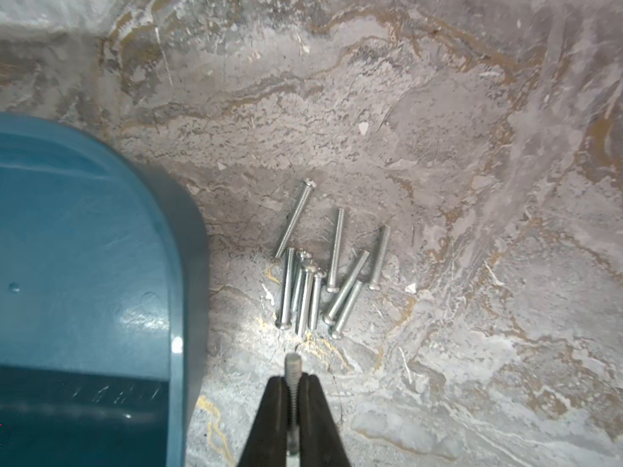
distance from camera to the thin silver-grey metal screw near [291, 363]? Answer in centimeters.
9.8
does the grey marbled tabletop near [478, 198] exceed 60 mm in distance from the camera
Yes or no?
Yes
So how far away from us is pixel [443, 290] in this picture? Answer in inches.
6.5
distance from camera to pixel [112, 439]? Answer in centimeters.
15.8
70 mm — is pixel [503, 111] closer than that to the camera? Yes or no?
No
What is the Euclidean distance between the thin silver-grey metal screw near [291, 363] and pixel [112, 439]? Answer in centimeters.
14.1
